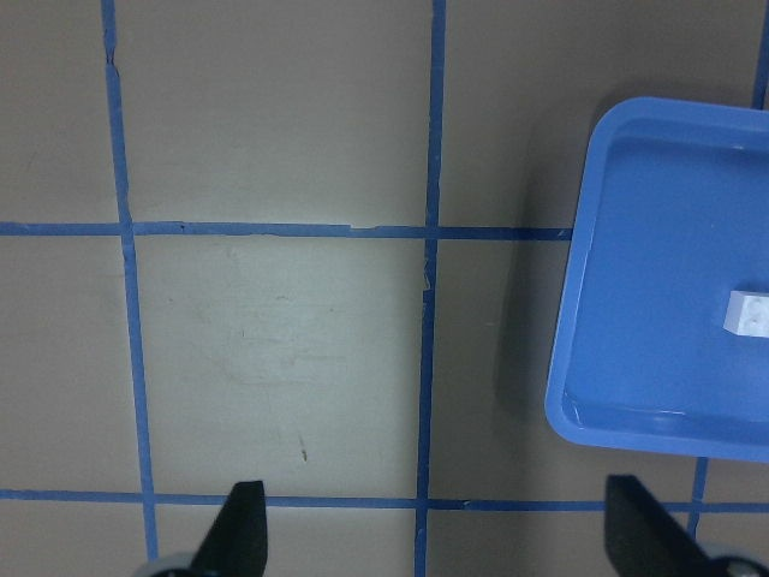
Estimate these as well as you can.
Operator: Say whether the arm needs to shift left or right to align with the small white studded plastic brick located at (749, 307).
Robot: right
Operator: How far vertically does the small white studded plastic brick located at (749, 307) sit from the gripper's forward line, in the gripper's own frame in mm? Number only. Use signs: + is up.
Robot: 13
Operator: In the direction the gripper is pointing, how far off is the small white studded plastic brick located at (749, 307) in mm? Number only.
Robot: 282
